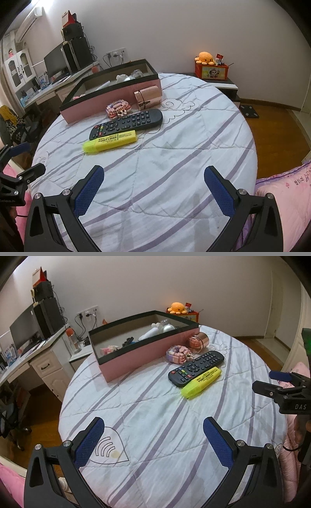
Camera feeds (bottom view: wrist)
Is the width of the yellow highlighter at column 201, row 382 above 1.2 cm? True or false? true
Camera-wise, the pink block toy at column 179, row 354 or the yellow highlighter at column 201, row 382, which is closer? the yellow highlighter
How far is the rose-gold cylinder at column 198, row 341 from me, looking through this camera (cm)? approx. 25.4 cm
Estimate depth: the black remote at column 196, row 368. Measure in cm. approx. 22.8 cm
